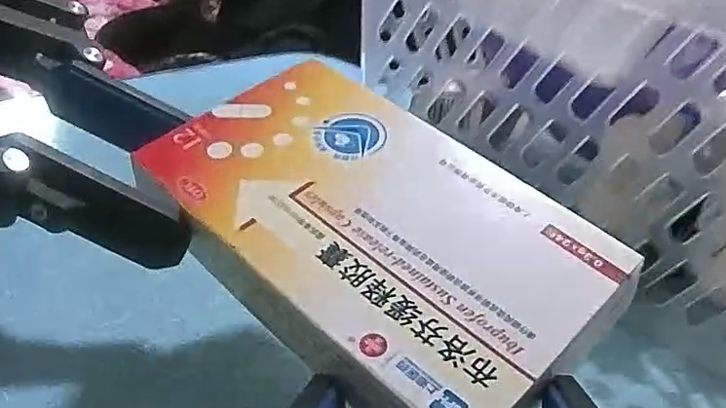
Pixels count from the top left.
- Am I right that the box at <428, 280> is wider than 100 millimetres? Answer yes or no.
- no
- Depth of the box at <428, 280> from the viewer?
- approx. 16.2 centimetres
